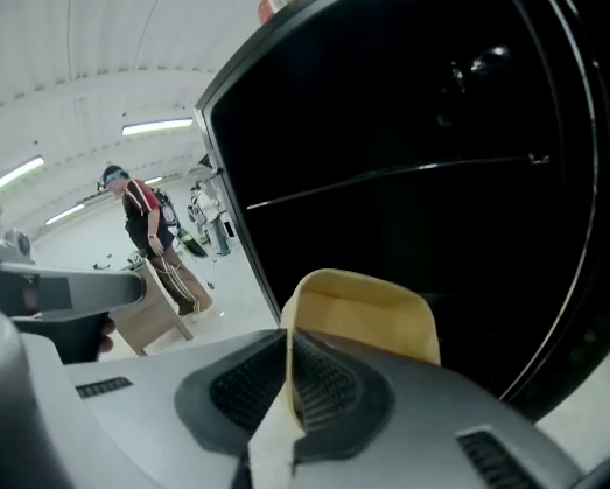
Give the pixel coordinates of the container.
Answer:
(367, 318)

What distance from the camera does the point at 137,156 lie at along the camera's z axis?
254.4cm

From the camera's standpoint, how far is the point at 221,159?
21.9cm

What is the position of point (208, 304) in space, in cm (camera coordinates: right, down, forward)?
(-92.3, 58.3, 150.7)

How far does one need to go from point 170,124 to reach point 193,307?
2584 mm

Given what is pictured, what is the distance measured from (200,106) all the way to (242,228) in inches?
7.57

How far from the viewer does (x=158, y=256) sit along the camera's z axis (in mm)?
1159

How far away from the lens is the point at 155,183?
12.579 ft

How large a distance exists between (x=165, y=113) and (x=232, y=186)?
3326 mm

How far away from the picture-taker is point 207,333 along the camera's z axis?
4.088 feet

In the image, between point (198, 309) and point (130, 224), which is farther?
point (198, 309)

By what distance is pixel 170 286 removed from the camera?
1283 mm

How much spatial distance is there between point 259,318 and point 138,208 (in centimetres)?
129.7

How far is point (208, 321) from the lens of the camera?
1.379 meters

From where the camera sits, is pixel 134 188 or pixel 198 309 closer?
pixel 134 188

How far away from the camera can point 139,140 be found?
6.918ft

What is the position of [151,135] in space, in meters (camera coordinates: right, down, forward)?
(-2.772, -2.004, 2.207)

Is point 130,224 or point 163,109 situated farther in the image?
point 163,109
